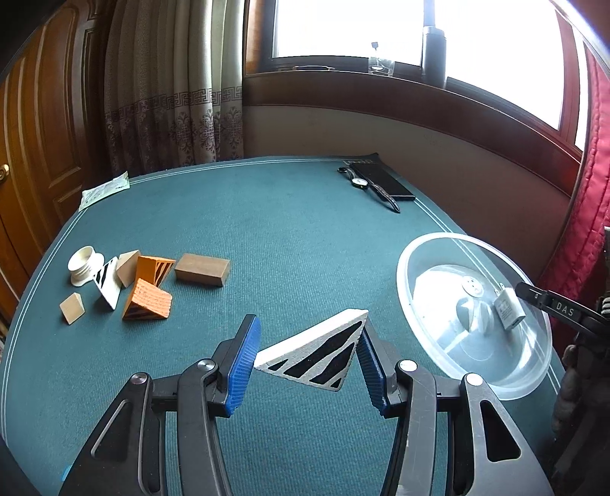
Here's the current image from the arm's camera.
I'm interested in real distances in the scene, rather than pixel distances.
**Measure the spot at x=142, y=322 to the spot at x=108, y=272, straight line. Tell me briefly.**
Roughly 73mm in a straight line.

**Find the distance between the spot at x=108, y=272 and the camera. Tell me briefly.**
Estimated at 190mm.

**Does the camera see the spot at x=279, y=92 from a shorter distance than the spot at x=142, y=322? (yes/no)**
no

